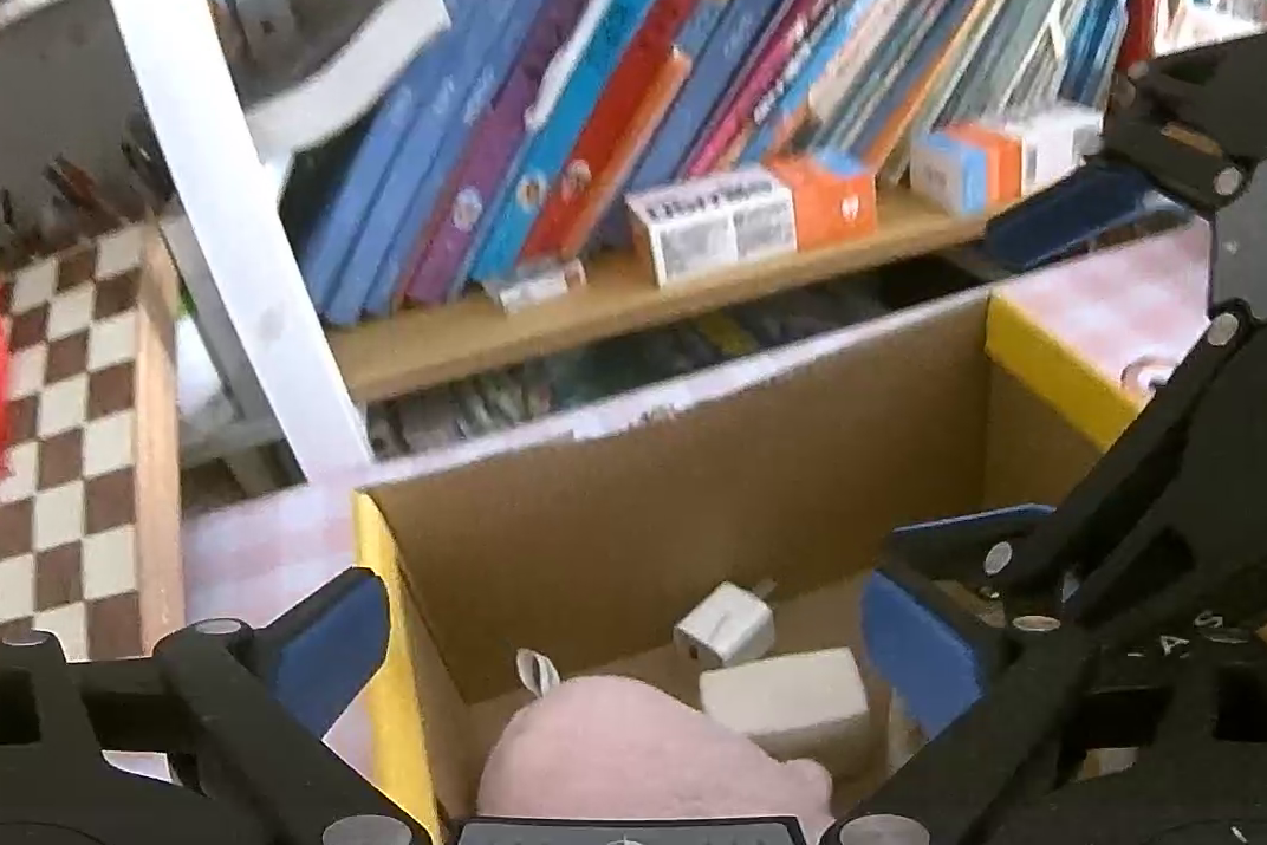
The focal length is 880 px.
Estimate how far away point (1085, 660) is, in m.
0.083
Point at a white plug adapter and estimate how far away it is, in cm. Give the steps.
Location: (728, 623)
Opposite edges: (697, 661), (763, 600)
Size in the image = sqrt((763 - 697)^2 + (661 - 600)^2) = 90 px
Physical size ≈ 3.4 cm
Distance from the camera = focal length * physical size / size in the image = 880 * 3.4 / 90 = 33.2 cm
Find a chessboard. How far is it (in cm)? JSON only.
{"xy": [59, 424], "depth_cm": 37.5}
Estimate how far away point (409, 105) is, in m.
0.484
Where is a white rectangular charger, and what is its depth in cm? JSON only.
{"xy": [786, 700], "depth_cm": 26.8}
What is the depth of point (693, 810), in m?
0.216
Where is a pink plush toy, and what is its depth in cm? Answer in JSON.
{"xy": [651, 748], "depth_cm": 23.2}
